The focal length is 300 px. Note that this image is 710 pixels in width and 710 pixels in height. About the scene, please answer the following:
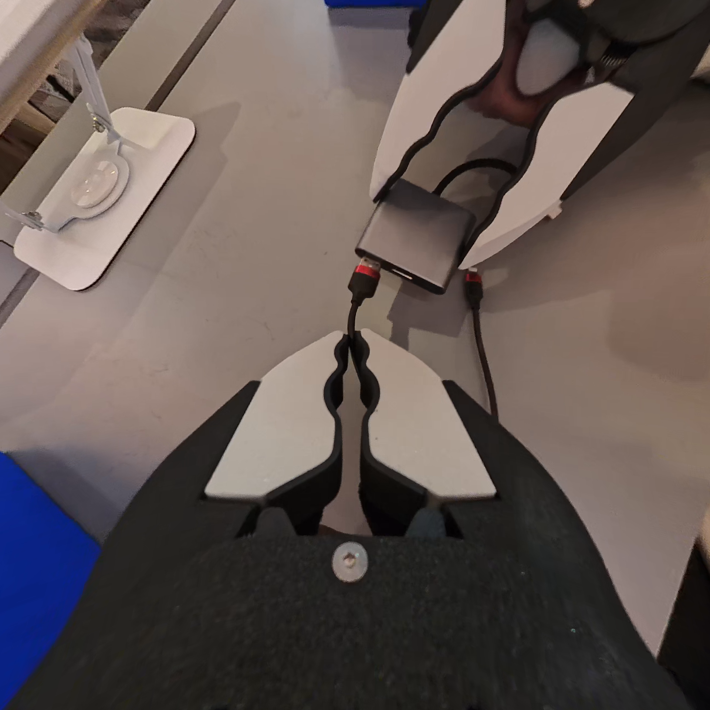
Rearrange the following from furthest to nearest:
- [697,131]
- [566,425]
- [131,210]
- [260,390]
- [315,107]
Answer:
[131,210] > [315,107] > [697,131] > [566,425] > [260,390]

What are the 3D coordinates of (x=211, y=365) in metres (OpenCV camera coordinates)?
(-0.117, 0.009, 0.243)

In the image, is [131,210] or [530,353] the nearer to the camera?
[530,353]

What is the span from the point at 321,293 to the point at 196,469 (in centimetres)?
18.4

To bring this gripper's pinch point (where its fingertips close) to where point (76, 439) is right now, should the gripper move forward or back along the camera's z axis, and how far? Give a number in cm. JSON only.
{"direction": "forward", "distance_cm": 11.4}

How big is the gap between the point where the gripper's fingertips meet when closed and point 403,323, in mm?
79

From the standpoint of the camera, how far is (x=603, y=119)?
0.412 feet

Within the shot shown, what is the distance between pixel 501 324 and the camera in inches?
7.69

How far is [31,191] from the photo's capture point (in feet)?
1.260

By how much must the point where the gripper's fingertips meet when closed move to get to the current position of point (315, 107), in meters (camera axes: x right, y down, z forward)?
(-0.038, -0.237, 0.153)

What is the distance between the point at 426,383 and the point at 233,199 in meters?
0.289

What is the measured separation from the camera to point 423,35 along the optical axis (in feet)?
0.426

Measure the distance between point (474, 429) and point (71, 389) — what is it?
0.352 meters

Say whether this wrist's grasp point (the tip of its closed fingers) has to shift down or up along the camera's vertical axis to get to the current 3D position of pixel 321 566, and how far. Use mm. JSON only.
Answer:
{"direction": "down", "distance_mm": 44}

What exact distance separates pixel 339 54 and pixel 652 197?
0.316m

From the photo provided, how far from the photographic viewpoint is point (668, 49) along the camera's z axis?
0.368ft

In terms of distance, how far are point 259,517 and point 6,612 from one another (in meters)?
0.200

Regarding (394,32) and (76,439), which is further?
(394,32)

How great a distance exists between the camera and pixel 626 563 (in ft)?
0.488

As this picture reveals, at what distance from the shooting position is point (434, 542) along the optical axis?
0.051 metres

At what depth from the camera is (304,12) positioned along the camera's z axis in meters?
0.344

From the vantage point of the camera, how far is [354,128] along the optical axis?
10.83 inches

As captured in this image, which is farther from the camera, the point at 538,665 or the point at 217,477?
the point at 217,477

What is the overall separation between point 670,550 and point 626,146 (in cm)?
19.0

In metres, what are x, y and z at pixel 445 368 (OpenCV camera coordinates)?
(0.059, 0.009, 0.197)

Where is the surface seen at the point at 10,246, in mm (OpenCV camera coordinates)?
(-421, -133, 364)

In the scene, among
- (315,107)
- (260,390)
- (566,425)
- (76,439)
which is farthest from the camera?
(315,107)
